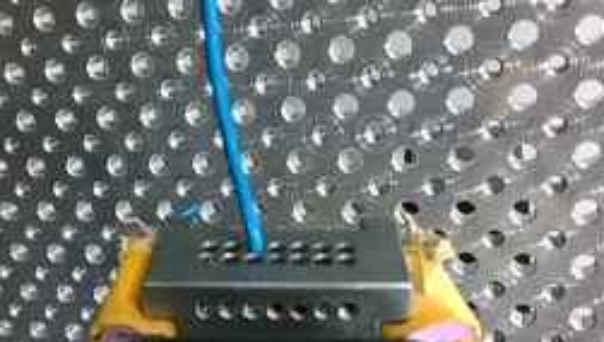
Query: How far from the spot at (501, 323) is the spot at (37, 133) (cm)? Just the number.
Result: 20.6
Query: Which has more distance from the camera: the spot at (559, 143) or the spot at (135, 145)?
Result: spot at (135, 145)
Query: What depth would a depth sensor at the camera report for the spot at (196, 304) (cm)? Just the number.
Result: 11.3
